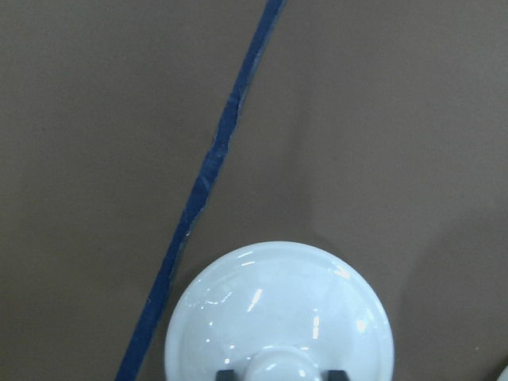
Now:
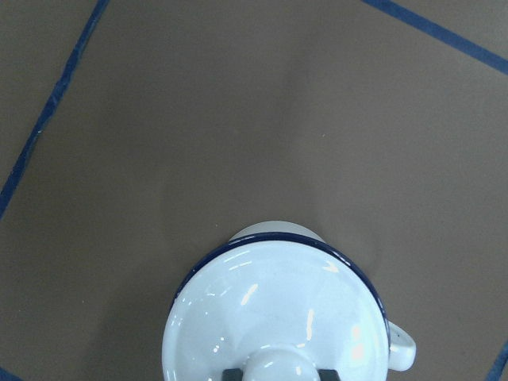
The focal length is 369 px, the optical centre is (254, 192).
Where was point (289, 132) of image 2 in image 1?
out of view
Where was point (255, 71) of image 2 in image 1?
out of view
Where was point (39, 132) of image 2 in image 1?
[186, 236]
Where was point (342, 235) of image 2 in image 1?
out of view
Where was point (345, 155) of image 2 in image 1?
out of view
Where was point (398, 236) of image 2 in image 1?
out of view
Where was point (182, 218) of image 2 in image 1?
[427, 345]
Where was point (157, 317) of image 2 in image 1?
out of view
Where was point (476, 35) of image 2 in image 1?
out of view
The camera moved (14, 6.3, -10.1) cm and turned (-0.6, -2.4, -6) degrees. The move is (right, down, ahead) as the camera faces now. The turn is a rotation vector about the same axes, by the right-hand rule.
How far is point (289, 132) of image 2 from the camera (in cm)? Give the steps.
In image 1: out of view, so can't triangulate
Depth ≈ 27.7 cm
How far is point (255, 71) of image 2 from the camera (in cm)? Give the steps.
In image 1: out of view, so can't triangulate
Depth ≈ 27.8 cm
